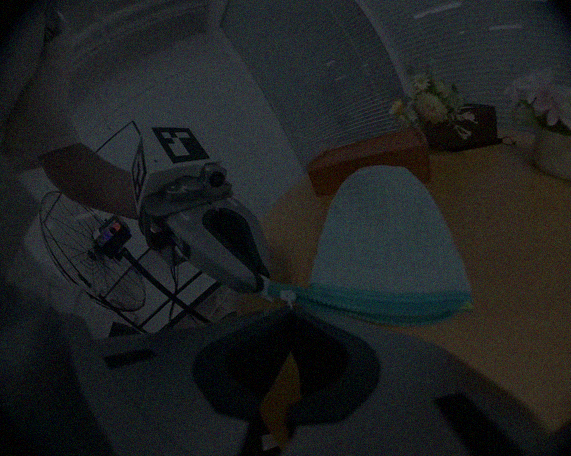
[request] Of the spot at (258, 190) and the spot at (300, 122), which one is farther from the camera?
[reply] The spot at (258, 190) sits farther back.
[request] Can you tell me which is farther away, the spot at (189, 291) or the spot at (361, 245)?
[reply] The spot at (189, 291), by depth.
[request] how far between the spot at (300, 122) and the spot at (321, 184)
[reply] It comes to 1162 millimetres.
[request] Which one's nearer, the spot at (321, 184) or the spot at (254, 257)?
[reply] Should be the spot at (254, 257).
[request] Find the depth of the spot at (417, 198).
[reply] The camera is 138 millimetres from the spot at (417, 198).
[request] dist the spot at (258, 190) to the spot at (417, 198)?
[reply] Roughly 1561 millimetres in a straight line.
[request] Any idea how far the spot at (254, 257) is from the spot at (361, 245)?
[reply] Approximately 112 millimetres.
